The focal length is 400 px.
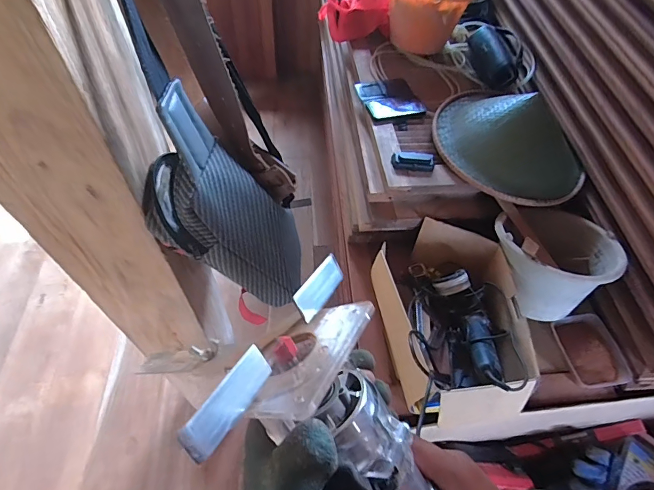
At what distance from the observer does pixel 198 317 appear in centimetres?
72.9

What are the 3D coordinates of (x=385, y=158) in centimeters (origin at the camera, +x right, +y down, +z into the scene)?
(15.4, -22.7, 106.1)

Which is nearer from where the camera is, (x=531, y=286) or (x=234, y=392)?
(x=234, y=392)

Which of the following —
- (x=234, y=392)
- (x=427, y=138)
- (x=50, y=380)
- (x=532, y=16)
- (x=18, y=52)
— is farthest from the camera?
(x=532, y=16)

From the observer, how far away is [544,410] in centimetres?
101.1

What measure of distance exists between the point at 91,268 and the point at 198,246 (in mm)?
189

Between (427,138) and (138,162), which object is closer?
(138,162)

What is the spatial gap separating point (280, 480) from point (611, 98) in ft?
3.91

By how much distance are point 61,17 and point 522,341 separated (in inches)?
35.23

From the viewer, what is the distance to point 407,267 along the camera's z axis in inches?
42.76

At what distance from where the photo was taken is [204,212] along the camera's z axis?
472 millimetres

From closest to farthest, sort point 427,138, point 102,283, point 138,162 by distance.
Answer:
1. point 138,162
2. point 102,283
3. point 427,138

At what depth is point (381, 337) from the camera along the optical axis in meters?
1.00

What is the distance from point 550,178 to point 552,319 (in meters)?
0.35

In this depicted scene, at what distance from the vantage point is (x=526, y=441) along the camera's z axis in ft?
3.56

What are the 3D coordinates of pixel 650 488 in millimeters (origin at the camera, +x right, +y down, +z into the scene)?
(821, 619, 1024)

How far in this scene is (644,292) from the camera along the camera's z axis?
89.8 cm

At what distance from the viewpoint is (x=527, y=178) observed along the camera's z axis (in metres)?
1.05

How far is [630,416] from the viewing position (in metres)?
1.05

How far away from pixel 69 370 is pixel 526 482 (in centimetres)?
139.2

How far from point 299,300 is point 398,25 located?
1357 mm

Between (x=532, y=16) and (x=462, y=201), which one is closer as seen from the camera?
(x=462, y=201)

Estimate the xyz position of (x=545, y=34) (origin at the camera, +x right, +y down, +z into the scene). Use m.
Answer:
(0.714, -0.687, 1.315)
